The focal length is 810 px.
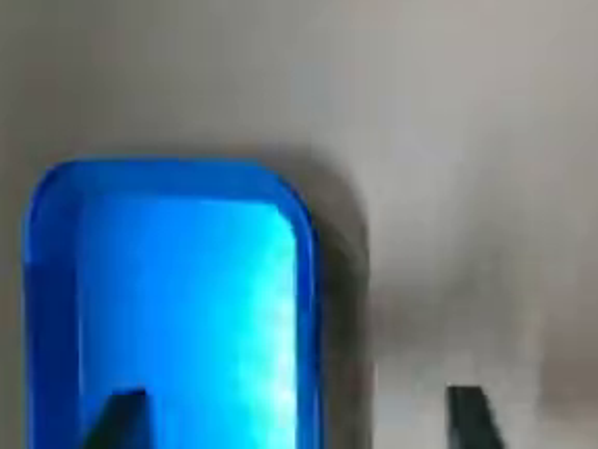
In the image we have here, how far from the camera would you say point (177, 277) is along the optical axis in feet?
0.710

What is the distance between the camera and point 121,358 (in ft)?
0.753

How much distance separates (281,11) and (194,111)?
3.6cm

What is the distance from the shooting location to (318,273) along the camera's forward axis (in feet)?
0.648

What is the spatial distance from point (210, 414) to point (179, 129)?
7.5 centimetres

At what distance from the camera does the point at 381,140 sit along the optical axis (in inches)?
7.32

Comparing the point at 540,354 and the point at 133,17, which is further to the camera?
the point at 133,17

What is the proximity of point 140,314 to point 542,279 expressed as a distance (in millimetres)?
109

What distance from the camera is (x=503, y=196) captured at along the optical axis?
0.173m

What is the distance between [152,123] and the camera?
21.9cm

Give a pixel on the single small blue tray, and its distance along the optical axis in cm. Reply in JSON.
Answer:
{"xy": [179, 337], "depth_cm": 21.9}

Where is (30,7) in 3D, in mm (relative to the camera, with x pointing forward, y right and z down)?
(236, -79, -64)

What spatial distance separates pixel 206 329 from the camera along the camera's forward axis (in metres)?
0.214

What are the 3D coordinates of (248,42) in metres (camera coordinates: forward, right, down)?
(0.201, -0.013, -0.046)

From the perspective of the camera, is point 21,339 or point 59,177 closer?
point 59,177

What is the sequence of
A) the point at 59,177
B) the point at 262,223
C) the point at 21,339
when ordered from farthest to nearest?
the point at 21,339, the point at 59,177, the point at 262,223

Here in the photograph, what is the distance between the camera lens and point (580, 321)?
169 mm

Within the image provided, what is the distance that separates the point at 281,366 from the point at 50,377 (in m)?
0.072
